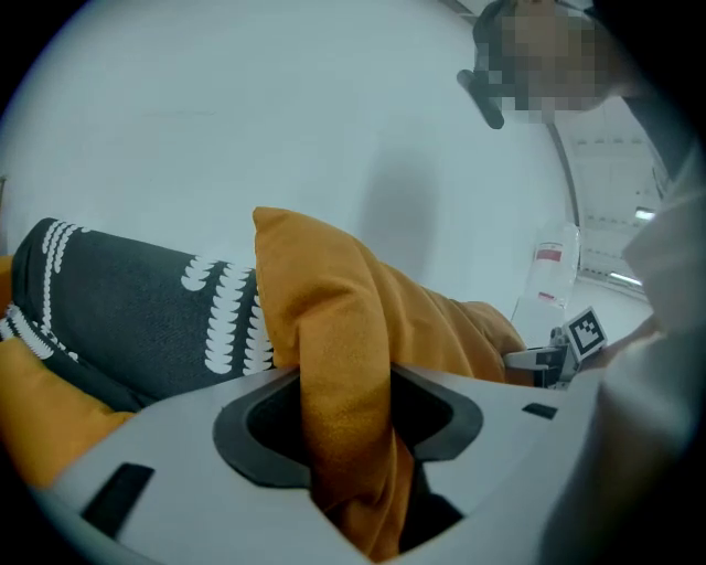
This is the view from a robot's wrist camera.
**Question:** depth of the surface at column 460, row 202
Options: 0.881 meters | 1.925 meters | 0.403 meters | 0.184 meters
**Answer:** 0.403 meters

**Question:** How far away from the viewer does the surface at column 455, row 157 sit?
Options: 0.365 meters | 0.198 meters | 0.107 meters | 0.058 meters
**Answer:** 0.365 meters

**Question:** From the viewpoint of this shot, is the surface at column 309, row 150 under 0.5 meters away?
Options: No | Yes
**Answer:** Yes

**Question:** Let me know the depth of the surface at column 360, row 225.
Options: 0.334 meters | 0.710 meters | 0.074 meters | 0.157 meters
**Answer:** 0.334 meters

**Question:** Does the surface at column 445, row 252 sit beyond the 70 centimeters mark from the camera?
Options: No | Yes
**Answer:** No

